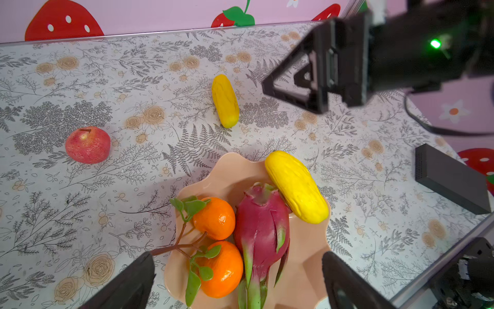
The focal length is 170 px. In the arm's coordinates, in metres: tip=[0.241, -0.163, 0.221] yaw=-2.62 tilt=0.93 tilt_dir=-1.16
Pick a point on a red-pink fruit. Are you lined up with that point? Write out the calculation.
Red-pink fruit: at (261, 234)
Where the gripper would land if lowered straight down: (223, 255)
Offset right in the picture ≈ 0.047 m
Offset up in the picture ≈ 0.021 m
Picture right, in the arm's axes = (cos(yaw), sin(yaw)) = (cos(-2.62), sin(-2.62)) = (-0.867, -0.498)
Picture up, in the arm's axes = (-sin(yaw), cos(yaw)) = (0.498, -0.867)
Move = offset right · picture right + offset up · picture up = 0.047 · (-0.867, -0.498) + 0.021 · (0.498, -0.867) = (-0.030, -0.042) m
Target = tip + move = (0.241, -0.163) + (-0.030, -0.042) = (0.211, -0.205) m
Distance to move = √((-0.030)² + (-0.042)²) = 0.052 m
Lined up (within 0.02 m)? 0.052 ≥ 0.02, so no
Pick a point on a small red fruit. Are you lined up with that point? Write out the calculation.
Small red fruit: at (88, 142)
Where the gripper would land if lowered straight down: (223, 255)
Offset right in the picture ≈ -0.215 m
Offset up in the picture ≈ 0.149 m
Picture right, in the arm's axes = (cos(yaw), sin(yaw)) = (cos(-2.62), sin(-2.62)) = (-0.867, -0.498)
Picture up, in the arm's axes = (-sin(yaw), cos(yaw)) = (0.498, -0.867)
Move = offset right · picture right + offset up · picture up = -0.215 · (-0.867, -0.498) + 0.149 · (0.498, -0.867) = (0.261, -0.022) m
Target = tip + move = (0.241, -0.163) + (0.261, -0.022) = (0.502, -0.185) m
Distance to move = √(0.261² + (-0.022)²) = 0.262 m
Lined up (within 0.02 m)? 0.262 ≥ 0.02, so no
